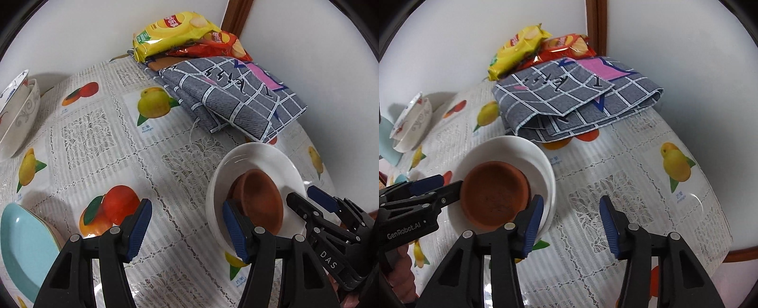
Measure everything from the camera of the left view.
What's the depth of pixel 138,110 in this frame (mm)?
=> about 199 mm
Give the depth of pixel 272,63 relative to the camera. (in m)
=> about 0.326 m
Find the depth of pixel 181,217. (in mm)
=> about 153 mm
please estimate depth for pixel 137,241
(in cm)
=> about 7.8 cm
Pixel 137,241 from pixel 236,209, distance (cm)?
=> about 7.1 cm
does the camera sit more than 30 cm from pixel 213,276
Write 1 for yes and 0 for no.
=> 0
